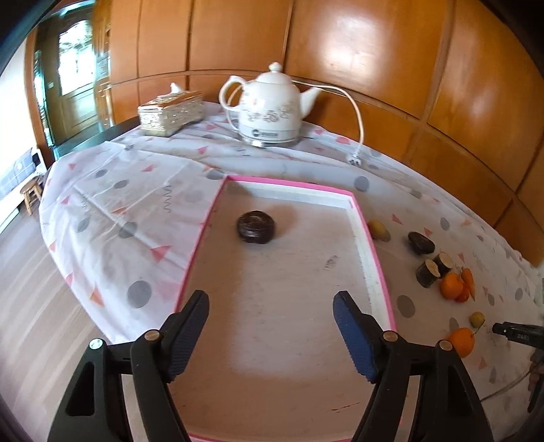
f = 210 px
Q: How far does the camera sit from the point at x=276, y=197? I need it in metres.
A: Maybe 0.301 m.
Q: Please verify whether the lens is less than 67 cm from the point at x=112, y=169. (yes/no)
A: yes
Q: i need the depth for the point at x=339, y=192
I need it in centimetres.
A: I'd estimate 28.8 cm.
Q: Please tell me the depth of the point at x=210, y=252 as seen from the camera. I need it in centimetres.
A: Maybe 22.4 cm.
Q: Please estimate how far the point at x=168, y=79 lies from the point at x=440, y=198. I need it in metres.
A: About 1.006 m, straight-line.
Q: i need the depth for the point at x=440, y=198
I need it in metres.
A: Its depth is about 0.384 m.
